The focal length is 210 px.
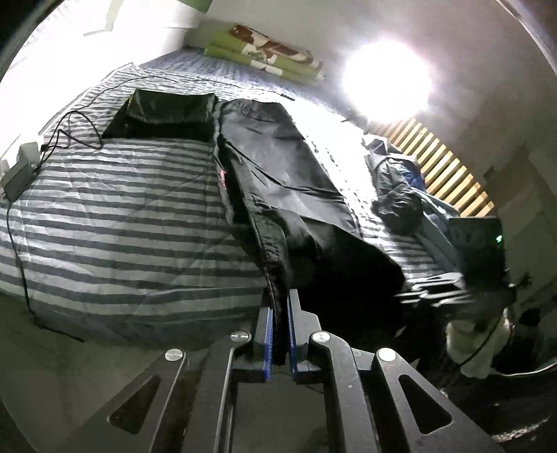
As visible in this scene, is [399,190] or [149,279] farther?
[399,190]

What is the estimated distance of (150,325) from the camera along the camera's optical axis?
18.0cm

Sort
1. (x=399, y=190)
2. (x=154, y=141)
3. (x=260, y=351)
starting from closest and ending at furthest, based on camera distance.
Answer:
(x=260, y=351) < (x=154, y=141) < (x=399, y=190)

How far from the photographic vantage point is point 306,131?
25.33 inches

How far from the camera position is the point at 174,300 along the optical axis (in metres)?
0.208

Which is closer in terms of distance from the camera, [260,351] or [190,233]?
[260,351]

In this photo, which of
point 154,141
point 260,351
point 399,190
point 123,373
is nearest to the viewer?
point 260,351

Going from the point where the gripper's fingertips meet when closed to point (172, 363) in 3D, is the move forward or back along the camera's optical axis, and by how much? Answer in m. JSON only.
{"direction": "back", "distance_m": 0.071}

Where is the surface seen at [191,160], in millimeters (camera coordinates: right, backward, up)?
(-157, -347, 138)

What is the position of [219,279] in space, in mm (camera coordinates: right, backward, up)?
(-71, -247, -50)

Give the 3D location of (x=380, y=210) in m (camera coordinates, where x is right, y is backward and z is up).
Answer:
(0.266, -0.518, 0.068)

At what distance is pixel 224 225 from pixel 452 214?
77.1 centimetres

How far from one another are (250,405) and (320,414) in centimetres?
8.7

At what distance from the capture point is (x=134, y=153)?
11.78 inches

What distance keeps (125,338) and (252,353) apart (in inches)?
7.09

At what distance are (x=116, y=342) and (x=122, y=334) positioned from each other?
0.46 inches

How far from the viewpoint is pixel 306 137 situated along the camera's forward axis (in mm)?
612

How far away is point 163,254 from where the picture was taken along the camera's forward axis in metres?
0.231

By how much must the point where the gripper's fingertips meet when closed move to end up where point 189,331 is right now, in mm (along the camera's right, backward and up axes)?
(-93, -66, -64)

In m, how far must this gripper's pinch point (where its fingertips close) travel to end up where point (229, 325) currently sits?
0.121

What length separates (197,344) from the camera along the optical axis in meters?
0.192

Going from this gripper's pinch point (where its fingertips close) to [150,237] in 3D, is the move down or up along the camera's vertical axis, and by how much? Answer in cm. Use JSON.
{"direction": "up", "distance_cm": 3.4}

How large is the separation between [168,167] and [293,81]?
4.892ft

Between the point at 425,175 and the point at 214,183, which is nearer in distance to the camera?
the point at 214,183

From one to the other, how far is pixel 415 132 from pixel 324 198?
1.065 meters

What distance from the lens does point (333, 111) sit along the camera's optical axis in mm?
1053

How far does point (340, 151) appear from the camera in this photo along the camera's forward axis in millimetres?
663
